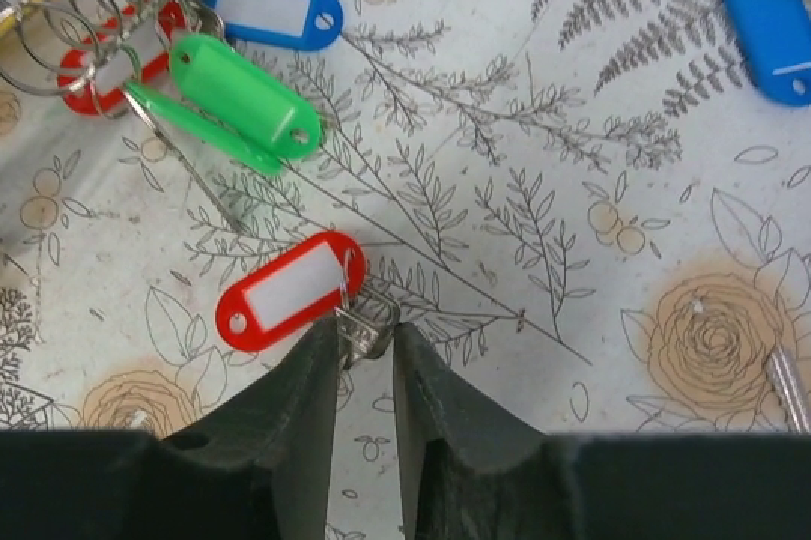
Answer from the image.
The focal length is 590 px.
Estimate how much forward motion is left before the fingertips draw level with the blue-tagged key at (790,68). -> ~0.073 m
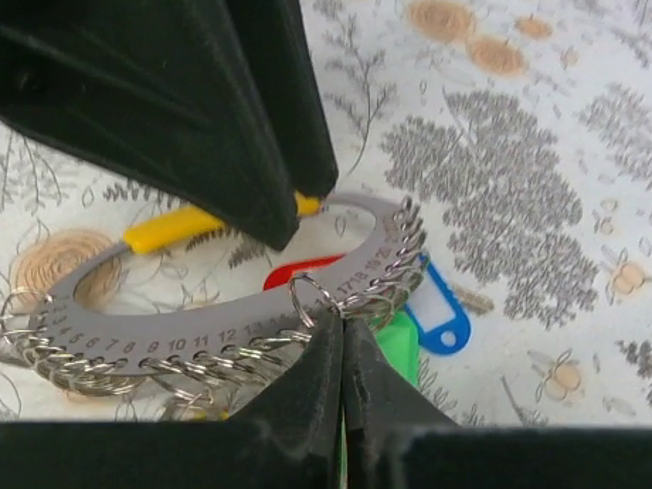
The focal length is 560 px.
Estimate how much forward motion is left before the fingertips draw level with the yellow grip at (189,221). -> ~0.062 m
